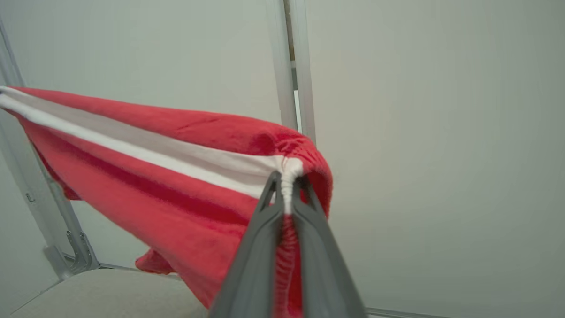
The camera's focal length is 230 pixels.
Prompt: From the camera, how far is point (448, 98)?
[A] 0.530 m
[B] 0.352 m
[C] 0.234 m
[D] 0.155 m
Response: [B]

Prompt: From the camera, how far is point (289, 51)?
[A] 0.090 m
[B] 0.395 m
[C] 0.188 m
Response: [B]

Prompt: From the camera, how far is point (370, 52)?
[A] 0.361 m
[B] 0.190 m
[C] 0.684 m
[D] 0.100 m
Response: [A]

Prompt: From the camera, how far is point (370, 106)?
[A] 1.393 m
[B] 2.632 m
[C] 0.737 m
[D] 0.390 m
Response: [D]

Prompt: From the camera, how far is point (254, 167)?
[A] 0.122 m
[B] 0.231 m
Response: [A]

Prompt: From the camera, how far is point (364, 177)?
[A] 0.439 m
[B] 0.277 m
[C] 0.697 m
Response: [A]

